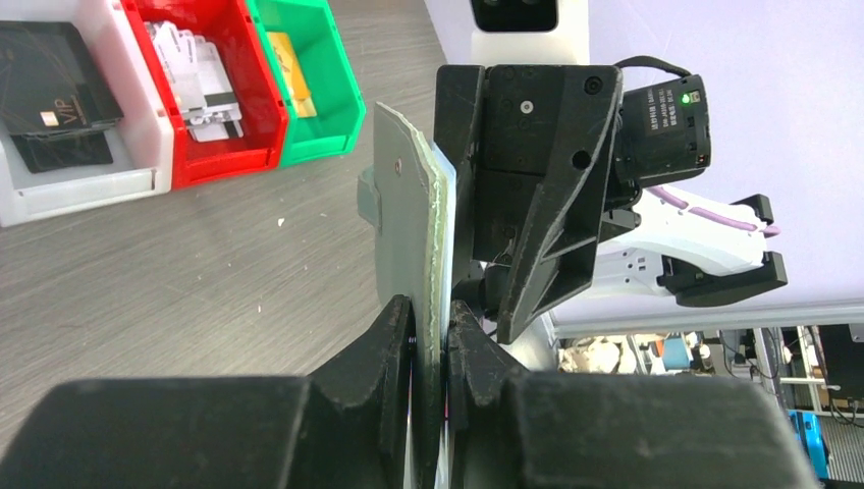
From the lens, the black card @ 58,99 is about 0.35 m away.
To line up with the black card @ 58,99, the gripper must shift left.
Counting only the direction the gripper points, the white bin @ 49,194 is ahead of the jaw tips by 0.16 m.
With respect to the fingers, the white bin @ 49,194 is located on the left.
